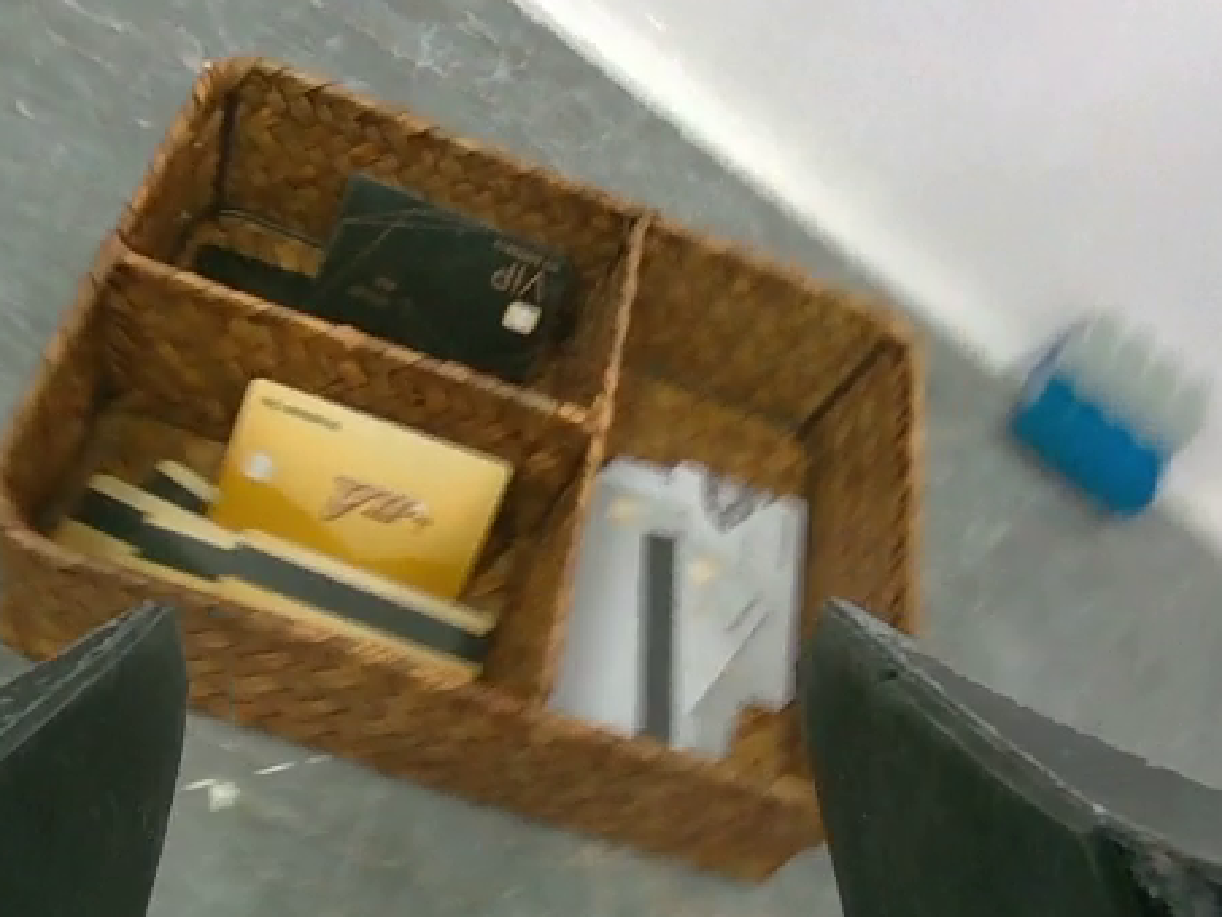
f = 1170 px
- Between saying the tan credit card @ (338, 481) is on the photo's right and saying it is on the photo's left, which is accurate, the first or the second?
- The second.
- If this photo were printed across a two-page spread, which page would the tan credit card @ (338, 481) be on, right or left?
- Left.
